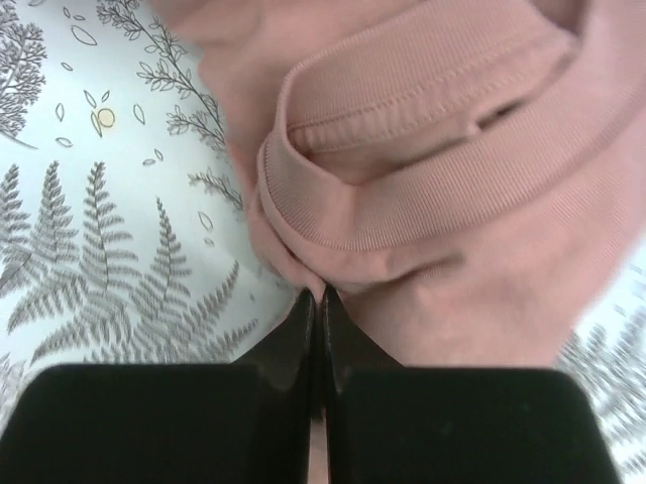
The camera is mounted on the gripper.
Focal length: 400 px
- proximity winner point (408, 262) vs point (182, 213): point (408, 262)
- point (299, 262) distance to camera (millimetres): 149
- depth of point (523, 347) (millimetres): 162
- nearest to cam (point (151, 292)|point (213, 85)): point (213, 85)
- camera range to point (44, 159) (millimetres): 167
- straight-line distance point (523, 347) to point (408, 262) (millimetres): 71
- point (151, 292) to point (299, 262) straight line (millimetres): 76
